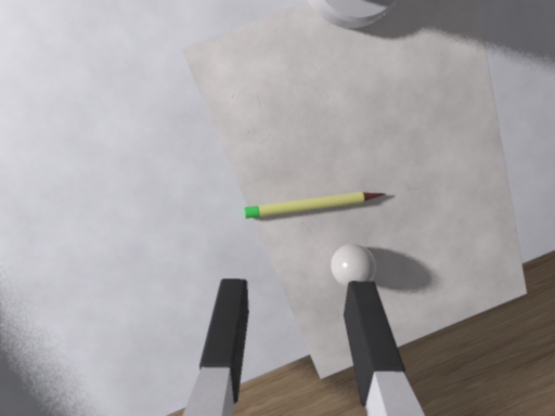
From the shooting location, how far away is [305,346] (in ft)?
1.179

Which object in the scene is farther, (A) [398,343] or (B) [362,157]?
(A) [398,343]

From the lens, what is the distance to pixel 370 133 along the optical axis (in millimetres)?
308

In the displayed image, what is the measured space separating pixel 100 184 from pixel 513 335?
5.246 ft

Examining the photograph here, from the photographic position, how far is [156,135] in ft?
0.938

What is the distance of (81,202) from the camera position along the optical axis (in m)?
0.292

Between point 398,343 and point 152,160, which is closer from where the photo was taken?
point 152,160

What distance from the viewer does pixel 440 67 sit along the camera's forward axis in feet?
0.988

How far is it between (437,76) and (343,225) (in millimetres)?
166

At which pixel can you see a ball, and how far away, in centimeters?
(352, 264), 29.7 centimeters

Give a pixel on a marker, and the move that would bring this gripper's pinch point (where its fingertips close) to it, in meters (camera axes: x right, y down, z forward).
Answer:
[308, 204], offset (0.024, -0.027, 0.221)

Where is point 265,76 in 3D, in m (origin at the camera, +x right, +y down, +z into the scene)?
(-0.011, -0.116, 0.284)

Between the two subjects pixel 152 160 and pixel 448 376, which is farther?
pixel 448 376

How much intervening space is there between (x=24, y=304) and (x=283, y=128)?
11.71 inches

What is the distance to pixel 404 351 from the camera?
126.1 cm

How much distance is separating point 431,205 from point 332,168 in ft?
0.377

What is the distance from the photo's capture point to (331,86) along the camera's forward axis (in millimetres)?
293

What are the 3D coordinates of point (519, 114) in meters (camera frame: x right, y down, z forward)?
(0.241, -0.093, 0.322)

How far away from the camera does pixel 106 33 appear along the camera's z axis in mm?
262
